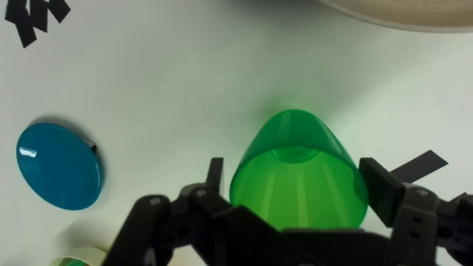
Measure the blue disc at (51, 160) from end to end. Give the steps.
Physical size ≈ 9.8 cm
Edges: (17, 140), (101, 190)
Size in pixels = √((101 − 17)² + (190 − 140)²) = 98 px
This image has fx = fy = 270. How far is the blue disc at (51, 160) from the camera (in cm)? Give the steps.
Depth = focal length × physical size / size in pixels = 270 × 9.8 / 98 = 27.0 cm
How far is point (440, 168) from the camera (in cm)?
21.6
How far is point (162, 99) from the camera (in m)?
0.238
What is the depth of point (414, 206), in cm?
10.1
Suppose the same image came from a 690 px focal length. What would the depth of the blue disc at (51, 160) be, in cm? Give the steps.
Depth = focal length × physical size / size in pixels = 690 × 9.8 / 98 = 69.0 cm
